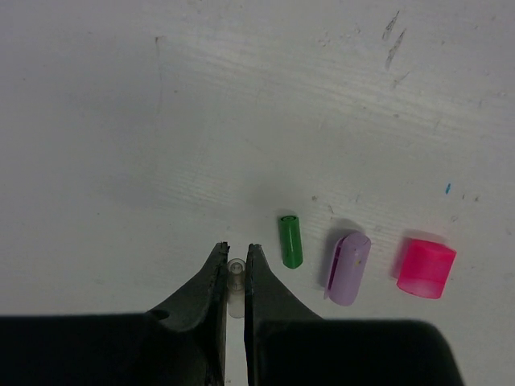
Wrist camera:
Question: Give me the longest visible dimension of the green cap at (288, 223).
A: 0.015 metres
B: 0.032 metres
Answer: B

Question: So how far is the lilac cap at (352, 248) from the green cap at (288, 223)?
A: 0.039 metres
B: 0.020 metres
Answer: A

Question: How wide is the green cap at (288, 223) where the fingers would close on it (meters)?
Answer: 0.012 metres

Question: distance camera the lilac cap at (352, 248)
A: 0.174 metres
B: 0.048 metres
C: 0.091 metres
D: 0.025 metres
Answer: A

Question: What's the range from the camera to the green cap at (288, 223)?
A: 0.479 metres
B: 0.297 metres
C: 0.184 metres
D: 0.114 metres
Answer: C

